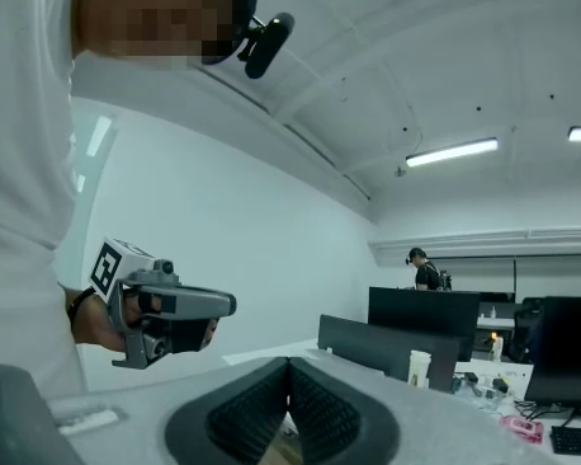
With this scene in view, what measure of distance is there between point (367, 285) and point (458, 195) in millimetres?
2493

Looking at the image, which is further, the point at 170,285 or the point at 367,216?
the point at 367,216

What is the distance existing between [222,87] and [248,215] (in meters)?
1.66

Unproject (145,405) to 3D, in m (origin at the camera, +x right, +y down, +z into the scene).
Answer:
(-0.047, 0.053, 0.037)

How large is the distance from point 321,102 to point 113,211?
269.1 centimetres

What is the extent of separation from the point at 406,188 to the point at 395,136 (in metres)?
1.46

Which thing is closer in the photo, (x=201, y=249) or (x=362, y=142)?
(x=201, y=249)

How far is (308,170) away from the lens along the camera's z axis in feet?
9.51

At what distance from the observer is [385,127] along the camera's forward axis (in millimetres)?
2614

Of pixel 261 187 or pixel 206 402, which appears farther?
pixel 261 187

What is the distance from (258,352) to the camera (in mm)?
1073

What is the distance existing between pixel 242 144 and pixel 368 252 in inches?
119.06

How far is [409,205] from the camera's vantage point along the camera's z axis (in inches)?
144.54

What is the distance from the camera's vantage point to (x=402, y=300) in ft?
3.19

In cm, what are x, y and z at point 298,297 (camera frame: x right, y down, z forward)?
(10.0, 78.3, 221.2)

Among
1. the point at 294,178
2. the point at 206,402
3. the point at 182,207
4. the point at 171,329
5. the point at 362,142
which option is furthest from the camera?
the point at 362,142

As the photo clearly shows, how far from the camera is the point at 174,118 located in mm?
1590

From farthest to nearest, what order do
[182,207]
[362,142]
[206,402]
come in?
[362,142] > [182,207] > [206,402]

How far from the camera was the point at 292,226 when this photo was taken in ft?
7.72

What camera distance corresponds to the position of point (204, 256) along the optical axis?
1.55 m

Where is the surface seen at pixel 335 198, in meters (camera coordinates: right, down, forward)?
(0.776, -0.590, 3.294)

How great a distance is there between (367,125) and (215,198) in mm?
2446

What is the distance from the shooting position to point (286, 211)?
2.32 m
